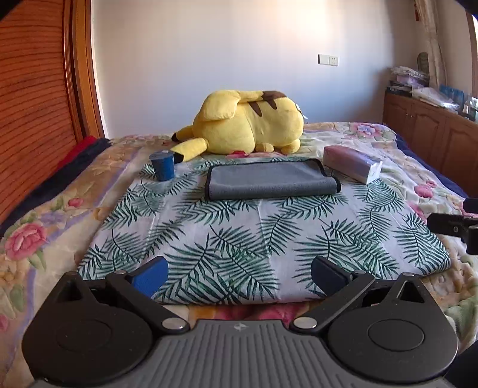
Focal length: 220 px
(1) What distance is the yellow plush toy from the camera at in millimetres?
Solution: 706
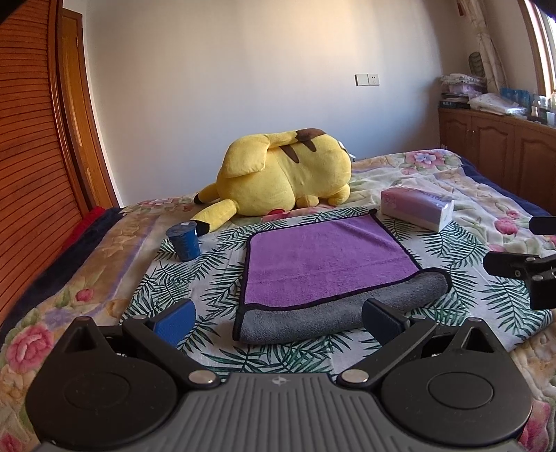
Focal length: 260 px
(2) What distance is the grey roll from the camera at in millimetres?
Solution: 307
